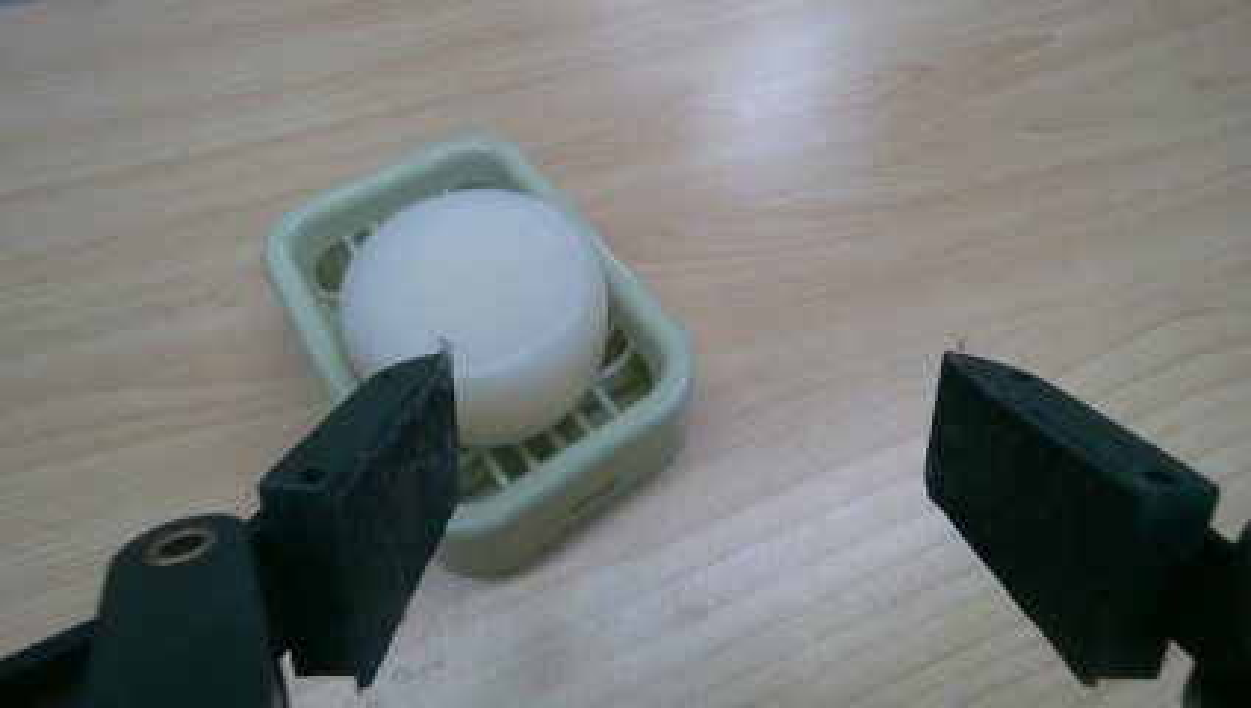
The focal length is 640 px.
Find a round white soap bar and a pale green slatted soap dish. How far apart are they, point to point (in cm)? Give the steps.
Round white soap bar: pixel (476, 311), depth: about 14.9 cm
Pale green slatted soap dish: pixel (659, 399), depth: about 16.1 cm
Gap in the image plane: about 4.8 cm
Depth gap = 16.1 - 14.9 = 1.2 cm
Total distance = sqrt(gap in the image plane^2 + depth gap^2) = sqrt(4.8^2 + 1.2^2) = 4.9 cm
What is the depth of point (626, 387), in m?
0.176
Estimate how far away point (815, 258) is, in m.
0.228
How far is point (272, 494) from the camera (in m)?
0.064
